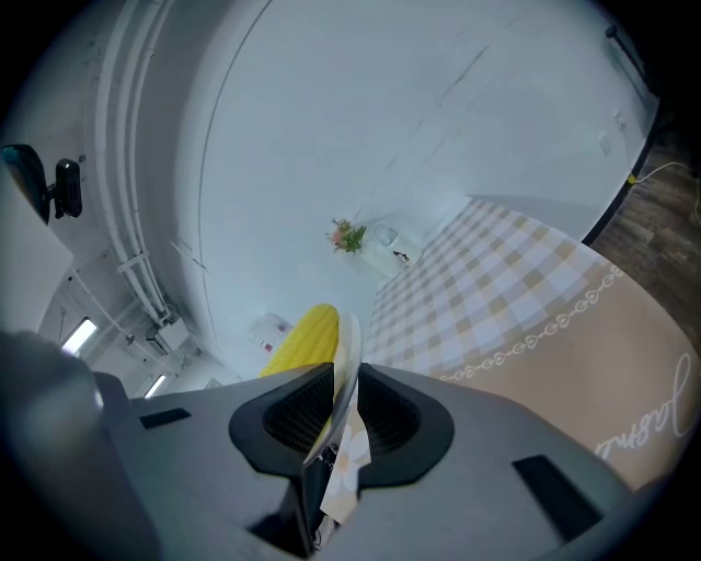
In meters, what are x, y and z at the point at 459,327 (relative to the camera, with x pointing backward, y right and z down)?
(-0.268, 0.212, 0.090)

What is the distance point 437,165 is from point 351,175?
34.8cm

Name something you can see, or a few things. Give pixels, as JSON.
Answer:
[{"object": "corn", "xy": [301, 339]}, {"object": "plate", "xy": [345, 350]}]

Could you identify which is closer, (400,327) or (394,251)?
(400,327)

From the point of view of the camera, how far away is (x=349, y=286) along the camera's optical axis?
0.964 meters

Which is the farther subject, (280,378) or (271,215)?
(271,215)

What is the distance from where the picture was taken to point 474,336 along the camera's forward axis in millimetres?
223

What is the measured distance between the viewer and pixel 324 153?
0.581 meters

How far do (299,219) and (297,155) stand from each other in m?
0.308

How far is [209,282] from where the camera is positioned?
1.440 metres

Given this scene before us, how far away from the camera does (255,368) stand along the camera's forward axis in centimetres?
290.2

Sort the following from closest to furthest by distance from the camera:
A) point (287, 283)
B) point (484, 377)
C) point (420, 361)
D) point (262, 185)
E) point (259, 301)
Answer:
1. point (484, 377)
2. point (420, 361)
3. point (262, 185)
4. point (287, 283)
5. point (259, 301)

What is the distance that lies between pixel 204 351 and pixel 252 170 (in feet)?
22.508

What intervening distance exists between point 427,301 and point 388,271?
1.243 feet

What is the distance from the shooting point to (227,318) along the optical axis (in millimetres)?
1815

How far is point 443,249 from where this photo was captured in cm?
48.7

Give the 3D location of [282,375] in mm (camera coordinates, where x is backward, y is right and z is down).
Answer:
(-80, -36, 53)

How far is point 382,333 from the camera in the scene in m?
0.523
